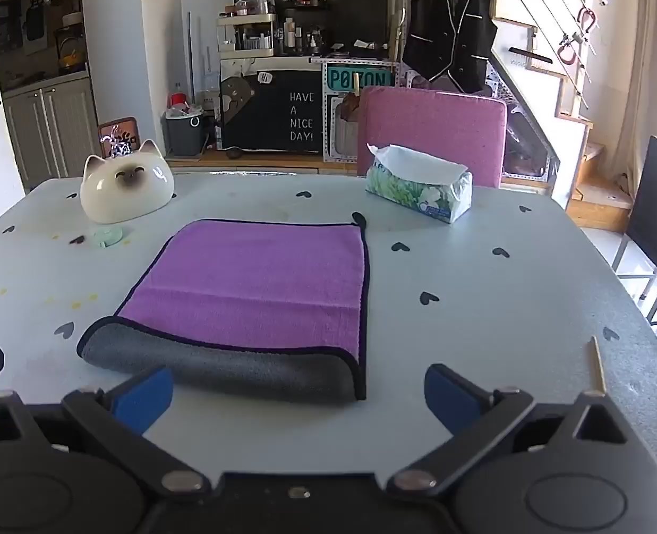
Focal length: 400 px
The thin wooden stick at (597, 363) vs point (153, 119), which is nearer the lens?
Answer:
the thin wooden stick at (597, 363)
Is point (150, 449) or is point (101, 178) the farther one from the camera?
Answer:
point (101, 178)
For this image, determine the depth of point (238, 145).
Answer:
227.2 cm
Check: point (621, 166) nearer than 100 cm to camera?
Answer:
no
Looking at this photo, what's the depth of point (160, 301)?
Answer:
44.8 cm
